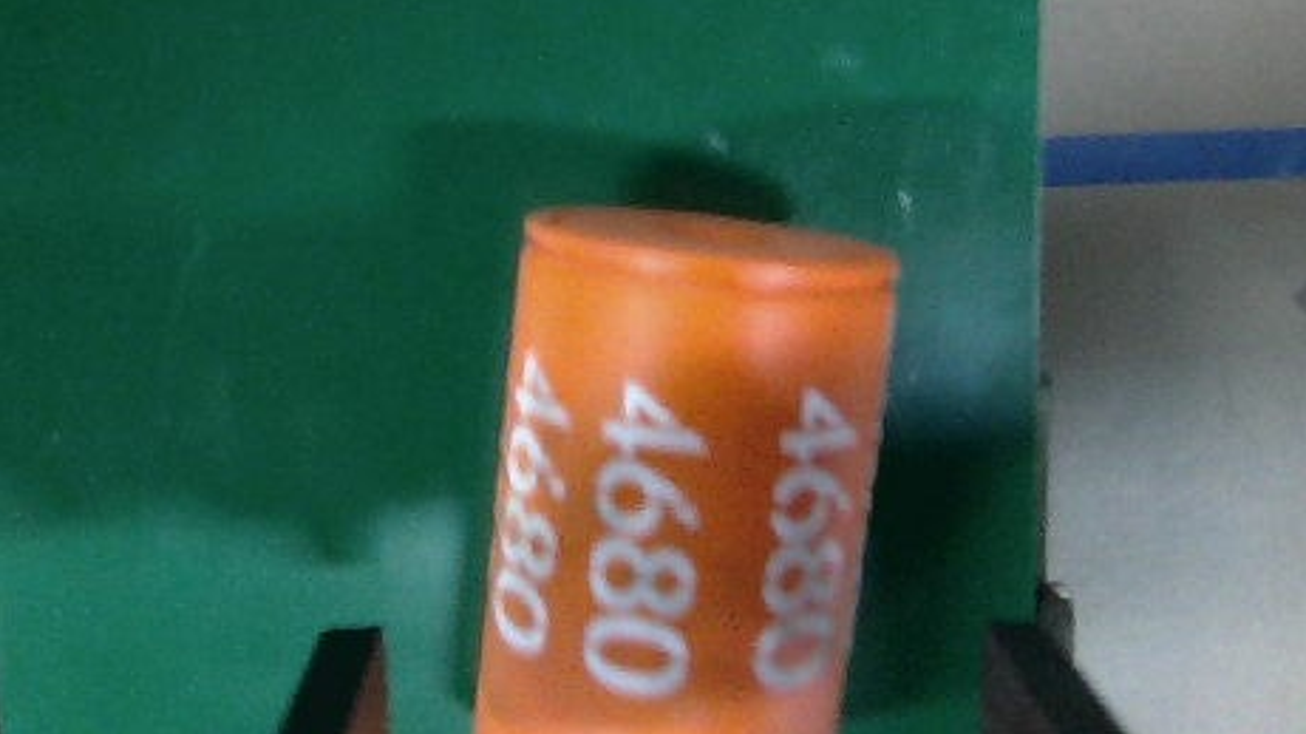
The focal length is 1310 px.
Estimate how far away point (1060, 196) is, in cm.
26.1
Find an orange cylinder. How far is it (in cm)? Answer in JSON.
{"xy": [692, 358], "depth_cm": 14.5}
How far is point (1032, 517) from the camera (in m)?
0.190
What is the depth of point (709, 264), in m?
0.145
